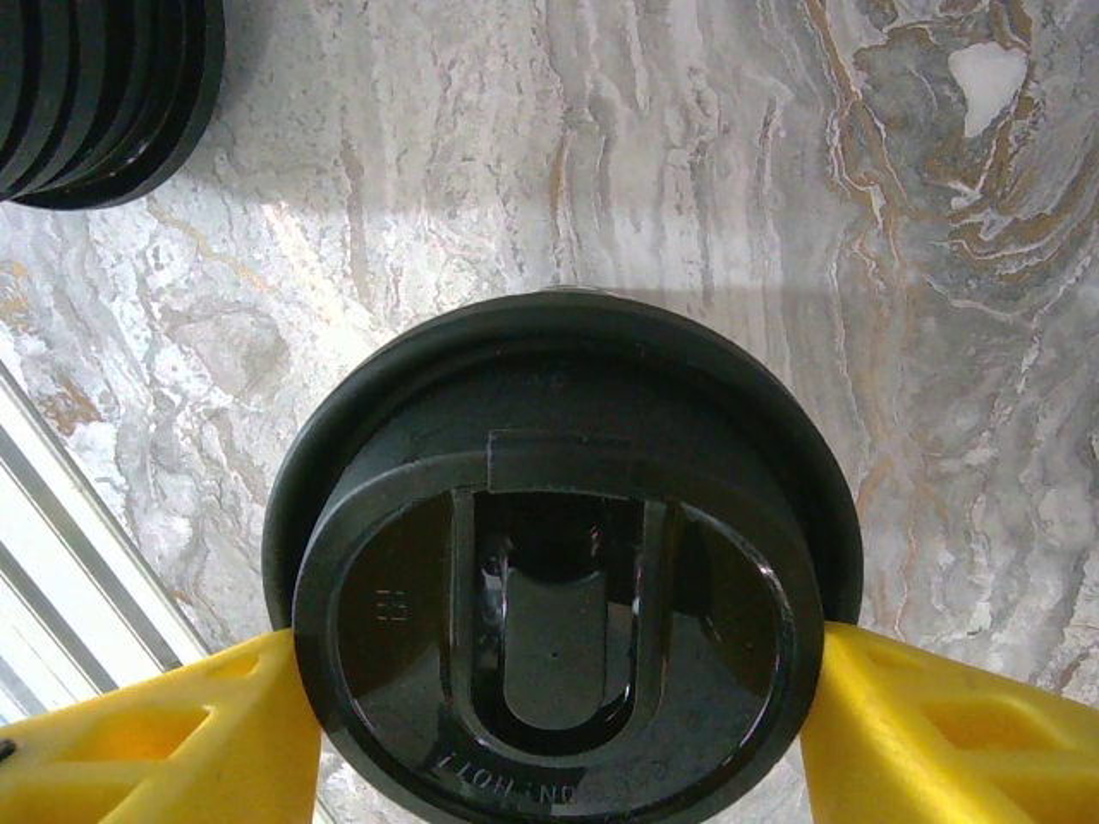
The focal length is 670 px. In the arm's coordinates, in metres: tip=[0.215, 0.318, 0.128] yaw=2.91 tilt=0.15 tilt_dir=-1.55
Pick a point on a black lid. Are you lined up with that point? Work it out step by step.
Black lid: at (558, 567)
Spot straight below the gripper: (559, 666)
Error right in the image ≈ 0.001 m
Error up in the image ≈ 0.020 m
Image right, in the arm's axes = (cos(yaw), sin(yaw)) = (cos(2.91), sin(2.91)) = (-0.973, 0.230)
Image up, in the arm's axes = (-sin(yaw), cos(yaw)) = (-0.230, -0.973)
Move = error right × image right + error up × image up = 0.001 × (-0.973, 0.230) + 0.020 × (-0.230, -0.973) = (-0.006, -0.019) m
Goal = tip + move = (0.215, 0.318) + (-0.006, -0.019) = (0.209, 0.299) m
Distance to move = √((-0.006)² + (-0.019)²) = 0.01992 m
Lined up (within 0.02 m)? 0.01992 < 0.02, so yes
